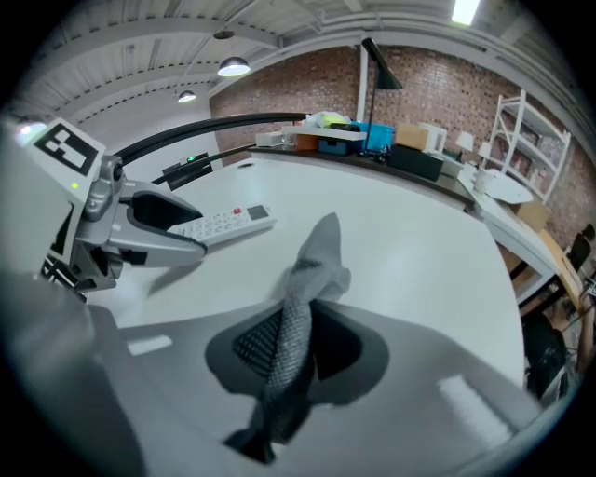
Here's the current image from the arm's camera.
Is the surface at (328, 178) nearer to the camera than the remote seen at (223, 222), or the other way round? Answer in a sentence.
That would be the remote seen at (223, 222).

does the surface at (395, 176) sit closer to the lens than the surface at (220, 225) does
no

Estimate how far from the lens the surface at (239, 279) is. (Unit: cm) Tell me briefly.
Depth: 12.9 cm.

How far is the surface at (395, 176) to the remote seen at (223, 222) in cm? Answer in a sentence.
My estimate is 55.4 cm.

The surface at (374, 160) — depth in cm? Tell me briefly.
Approximately 49.4 cm.

